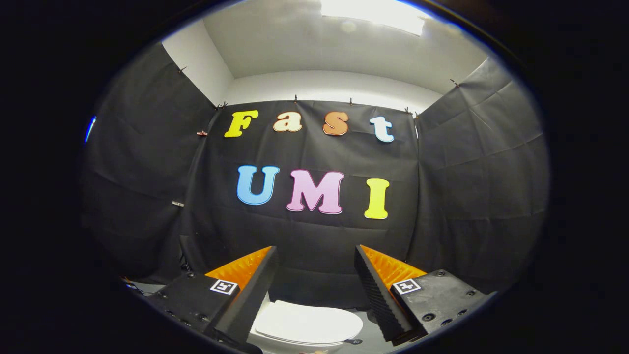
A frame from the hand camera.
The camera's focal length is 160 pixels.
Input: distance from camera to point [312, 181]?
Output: 1.041 meters
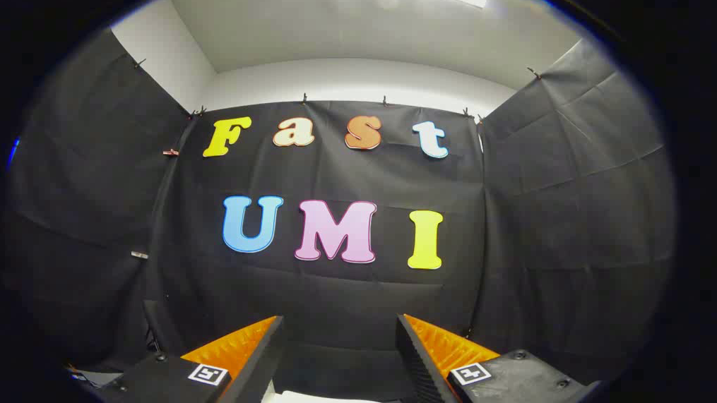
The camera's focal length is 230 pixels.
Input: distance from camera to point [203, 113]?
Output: 1.347 meters
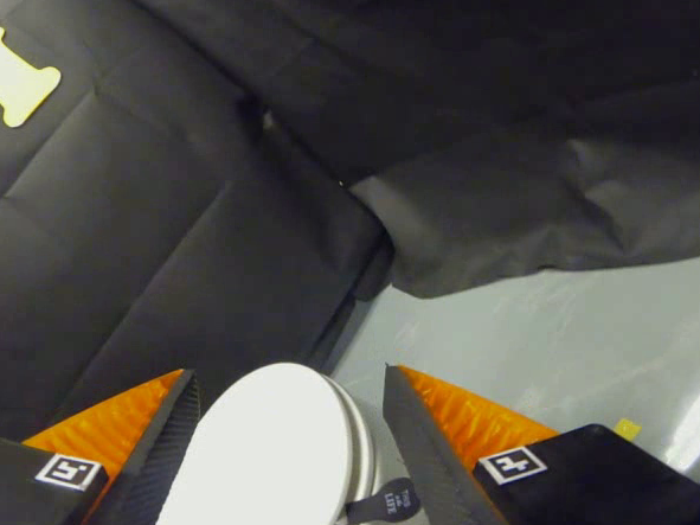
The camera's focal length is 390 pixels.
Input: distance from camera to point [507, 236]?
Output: 0.718 meters
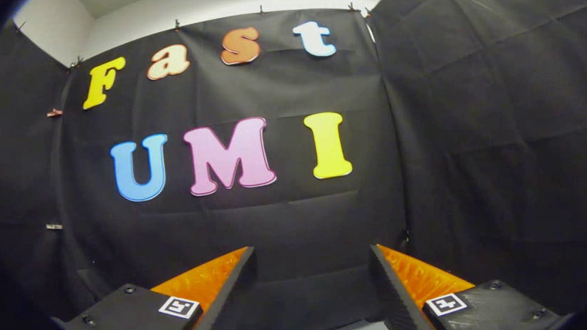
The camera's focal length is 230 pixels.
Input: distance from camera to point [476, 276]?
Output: 0.574 meters
